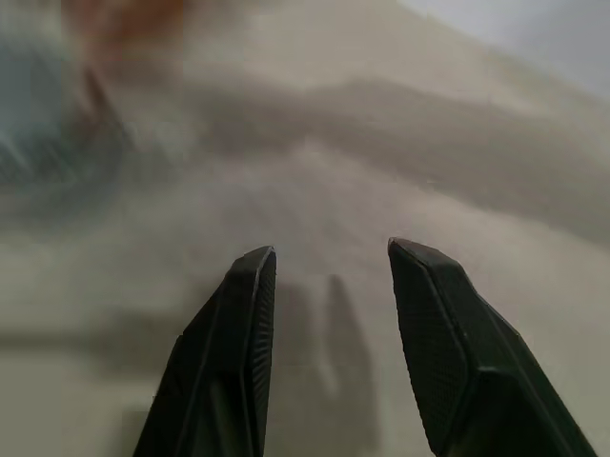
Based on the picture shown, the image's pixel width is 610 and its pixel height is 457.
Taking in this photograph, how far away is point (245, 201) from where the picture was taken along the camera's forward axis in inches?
7.64

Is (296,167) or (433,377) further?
(296,167)

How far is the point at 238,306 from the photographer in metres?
0.070

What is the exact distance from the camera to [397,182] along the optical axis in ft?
0.785

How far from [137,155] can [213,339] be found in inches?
6.24

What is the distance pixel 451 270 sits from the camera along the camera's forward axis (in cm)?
7.5

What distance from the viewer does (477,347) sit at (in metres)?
0.060

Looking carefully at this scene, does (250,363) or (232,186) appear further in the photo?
(232,186)

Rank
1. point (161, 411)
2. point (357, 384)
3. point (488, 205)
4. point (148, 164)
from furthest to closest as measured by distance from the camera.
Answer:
point (488, 205)
point (148, 164)
point (357, 384)
point (161, 411)

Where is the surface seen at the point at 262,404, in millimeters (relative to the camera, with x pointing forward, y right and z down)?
(71, -7, 34)

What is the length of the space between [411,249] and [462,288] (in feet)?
0.062

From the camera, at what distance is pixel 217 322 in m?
0.067

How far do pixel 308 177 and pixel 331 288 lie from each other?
0.078 meters

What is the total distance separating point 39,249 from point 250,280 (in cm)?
11.4

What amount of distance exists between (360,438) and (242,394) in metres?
0.079

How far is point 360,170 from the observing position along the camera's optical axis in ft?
0.778

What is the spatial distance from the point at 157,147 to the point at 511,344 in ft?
0.630

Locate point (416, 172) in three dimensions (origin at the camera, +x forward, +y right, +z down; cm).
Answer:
(25.1, 7.7, -3.7)

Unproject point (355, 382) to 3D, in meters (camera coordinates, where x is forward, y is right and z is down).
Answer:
(0.138, 0.020, 0.057)

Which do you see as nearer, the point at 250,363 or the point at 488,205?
the point at 250,363

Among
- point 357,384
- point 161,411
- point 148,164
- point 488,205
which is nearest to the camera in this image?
point 161,411

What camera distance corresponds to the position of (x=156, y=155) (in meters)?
0.199

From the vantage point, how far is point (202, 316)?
0.224 feet
